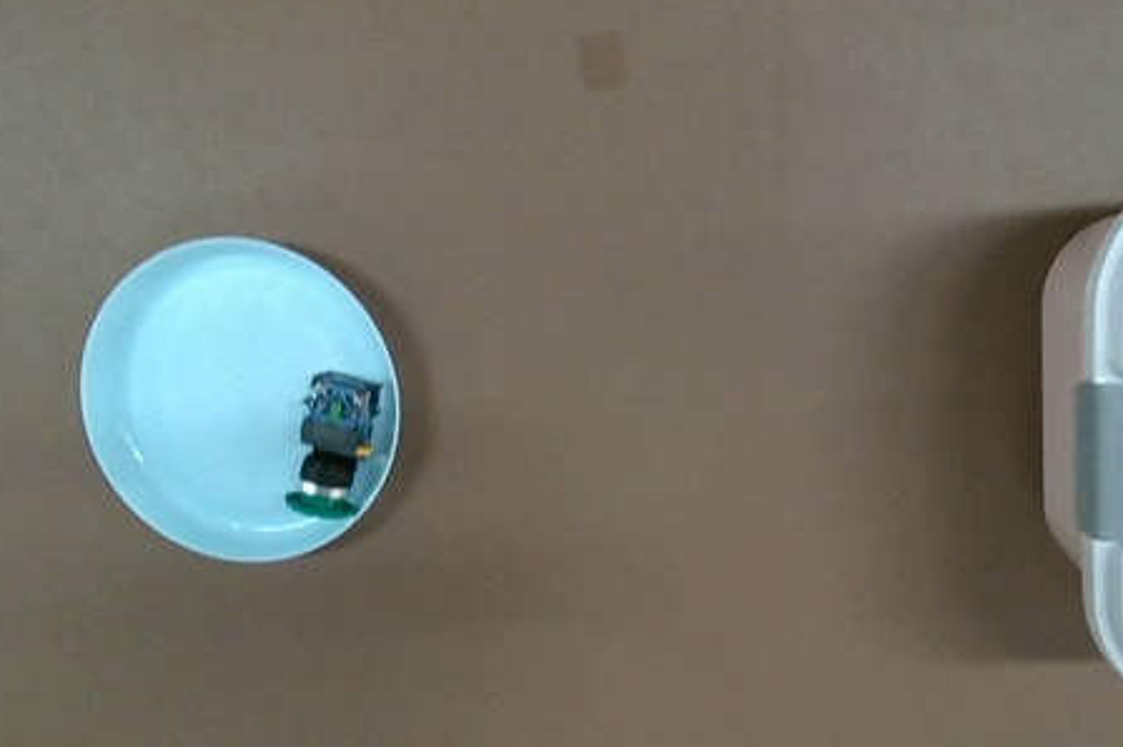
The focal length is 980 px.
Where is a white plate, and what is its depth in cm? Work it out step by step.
Pixel: (209, 342)
Edge pixels: (240, 239), (240, 560)
Apparent span = 560 - 239 = 321 px
Real span ~ 18.4 cm
Distance from the camera = focal length * real span / apparent span = 980 * 18.4 / 321 = 56.2 cm
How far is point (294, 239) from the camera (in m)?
0.55
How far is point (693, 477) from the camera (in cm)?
55.3
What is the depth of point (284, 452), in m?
0.56
